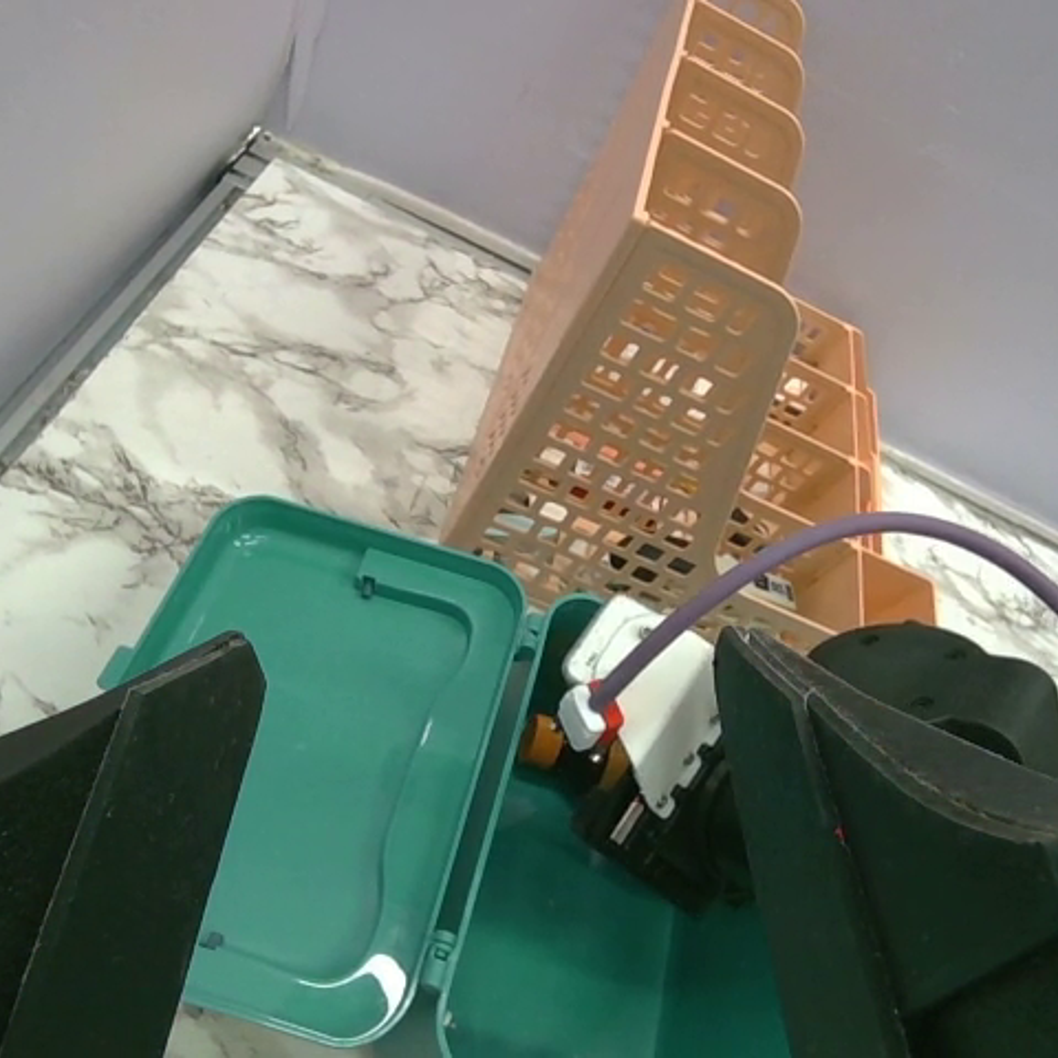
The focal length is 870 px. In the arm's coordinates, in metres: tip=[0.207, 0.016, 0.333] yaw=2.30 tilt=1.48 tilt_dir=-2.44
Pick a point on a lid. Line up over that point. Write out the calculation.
Lid: pixel (384, 633)
Spot straight below the gripper: (290, 913)
Gap right in the image ≈ 0.026 m
Gap up in the image ≈ 0.128 m
Image right, in the arm's axes = (cos(yaw), sin(yaw)) = (cos(2.30), sin(2.30)) = (-0.666, 0.746)
Image up, in the arm's axes = (-sin(yaw), cos(yaw)) = (-0.746, -0.666)
Move = gap right * image right + gap up * image up = 0.026 * (-0.666, 0.746) + 0.128 * (-0.746, -0.666) = (-0.113, -0.066) m
New position = tip + move = (0.207, 0.016) + (-0.113, -0.066) = (0.094, -0.050) m
Length of the move = sqrt((-0.113)^2 + (-0.066)^2) = 0.131 m
Lined up to begin with (within 0.02 m)? 0.131 >= 0.02, so no
